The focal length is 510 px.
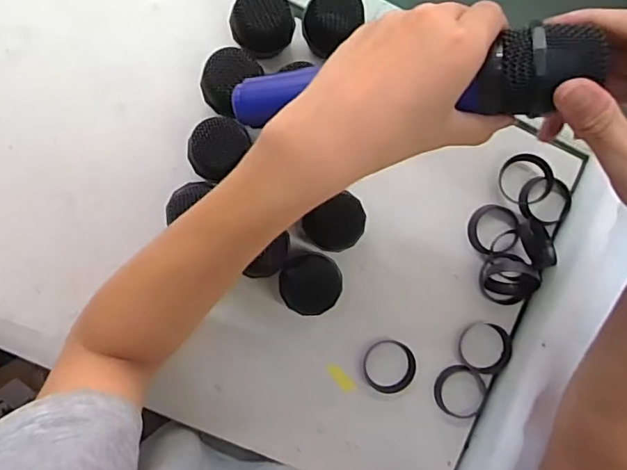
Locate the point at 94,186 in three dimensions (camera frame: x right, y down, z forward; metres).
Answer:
(-0.176, -0.039, 0.413)

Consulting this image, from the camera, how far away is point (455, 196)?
1.477 ft

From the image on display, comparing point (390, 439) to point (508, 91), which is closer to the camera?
point (508, 91)

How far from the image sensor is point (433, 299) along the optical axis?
1.465 feet

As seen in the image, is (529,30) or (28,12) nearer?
(529,30)

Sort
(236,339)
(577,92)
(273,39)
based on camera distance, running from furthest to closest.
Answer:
1. (236,339)
2. (273,39)
3. (577,92)

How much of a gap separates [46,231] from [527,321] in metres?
0.402

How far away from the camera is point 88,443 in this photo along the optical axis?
273 millimetres

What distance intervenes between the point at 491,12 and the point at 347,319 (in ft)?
0.857

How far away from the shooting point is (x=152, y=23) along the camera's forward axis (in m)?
0.411

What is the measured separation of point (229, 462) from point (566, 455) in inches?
10.62

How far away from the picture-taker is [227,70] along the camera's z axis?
1.220 ft

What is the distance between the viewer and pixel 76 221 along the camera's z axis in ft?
1.350

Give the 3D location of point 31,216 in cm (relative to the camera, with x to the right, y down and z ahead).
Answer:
(-22.4, -1.5, 40.7)

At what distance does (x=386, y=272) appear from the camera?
44.1 cm

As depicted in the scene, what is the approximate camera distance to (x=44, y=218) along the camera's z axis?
408 millimetres

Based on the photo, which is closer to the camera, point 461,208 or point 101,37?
point 101,37

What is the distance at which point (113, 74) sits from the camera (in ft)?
1.343

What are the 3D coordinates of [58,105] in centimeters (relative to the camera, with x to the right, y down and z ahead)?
(-20.3, -10.3, 40.8)

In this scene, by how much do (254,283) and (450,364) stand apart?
0.184 metres

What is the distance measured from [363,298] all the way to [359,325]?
23 mm

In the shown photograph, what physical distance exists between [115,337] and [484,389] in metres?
0.307

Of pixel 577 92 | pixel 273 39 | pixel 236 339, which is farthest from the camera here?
pixel 236 339
